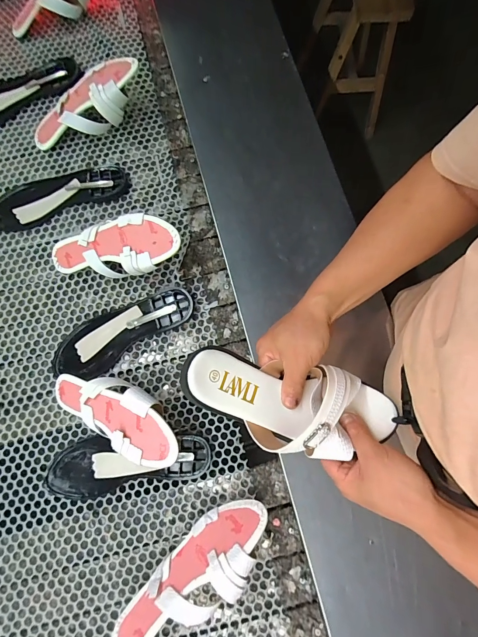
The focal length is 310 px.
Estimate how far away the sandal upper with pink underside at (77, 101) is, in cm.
58.6
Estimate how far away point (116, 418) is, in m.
0.45
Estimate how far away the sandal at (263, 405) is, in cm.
33.6
